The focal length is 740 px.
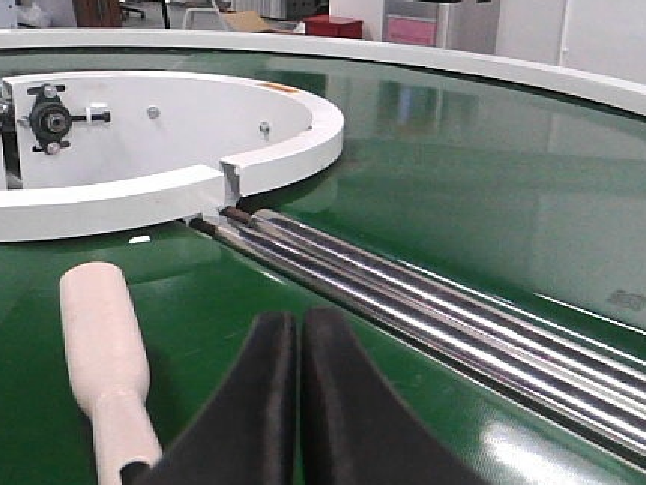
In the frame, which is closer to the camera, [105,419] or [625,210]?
[105,419]

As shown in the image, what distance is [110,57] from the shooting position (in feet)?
5.013

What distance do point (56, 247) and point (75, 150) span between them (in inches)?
21.84

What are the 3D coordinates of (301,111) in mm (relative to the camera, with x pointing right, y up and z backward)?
(-28, 174, -974)

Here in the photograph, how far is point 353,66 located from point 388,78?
0.130 meters

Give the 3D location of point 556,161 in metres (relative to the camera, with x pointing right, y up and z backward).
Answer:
(0.282, 0.099, -0.909)

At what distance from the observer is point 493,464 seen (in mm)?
400

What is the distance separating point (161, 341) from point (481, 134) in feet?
2.148

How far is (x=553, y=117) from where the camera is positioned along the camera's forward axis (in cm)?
112.3

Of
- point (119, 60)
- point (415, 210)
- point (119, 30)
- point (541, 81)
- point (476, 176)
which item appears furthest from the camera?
point (119, 30)

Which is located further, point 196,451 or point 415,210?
point 415,210

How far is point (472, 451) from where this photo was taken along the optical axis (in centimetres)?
40.9

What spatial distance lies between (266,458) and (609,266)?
1.991 ft

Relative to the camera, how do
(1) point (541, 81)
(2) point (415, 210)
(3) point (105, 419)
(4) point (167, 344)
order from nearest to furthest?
(3) point (105, 419)
(4) point (167, 344)
(2) point (415, 210)
(1) point (541, 81)

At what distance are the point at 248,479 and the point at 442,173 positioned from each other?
31.44 inches

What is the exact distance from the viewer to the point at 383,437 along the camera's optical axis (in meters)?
0.082

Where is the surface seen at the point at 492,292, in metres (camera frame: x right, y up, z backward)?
(0.130, -0.037, -0.584)

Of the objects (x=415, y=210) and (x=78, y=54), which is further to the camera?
(x=78, y=54)

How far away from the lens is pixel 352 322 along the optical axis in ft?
1.730

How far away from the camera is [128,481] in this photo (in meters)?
0.245

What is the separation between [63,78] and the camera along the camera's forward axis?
109.3cm

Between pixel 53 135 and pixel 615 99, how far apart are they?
2.882 ft

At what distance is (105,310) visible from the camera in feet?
1.338
